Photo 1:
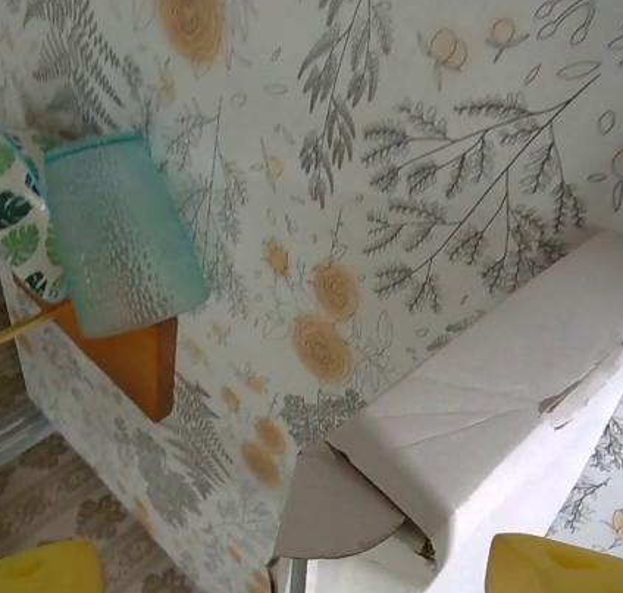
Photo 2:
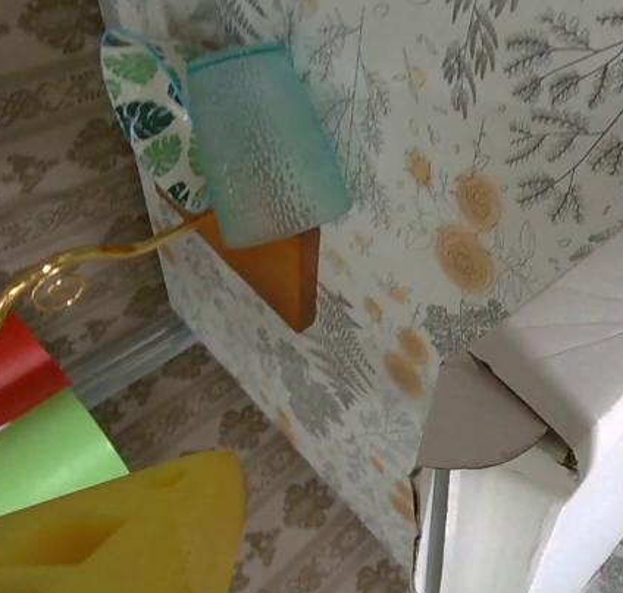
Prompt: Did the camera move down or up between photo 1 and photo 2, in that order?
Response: down

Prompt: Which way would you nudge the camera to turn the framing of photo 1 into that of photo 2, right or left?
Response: left

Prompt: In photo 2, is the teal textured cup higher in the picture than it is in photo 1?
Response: yes

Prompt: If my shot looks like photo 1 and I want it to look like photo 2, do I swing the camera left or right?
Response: left

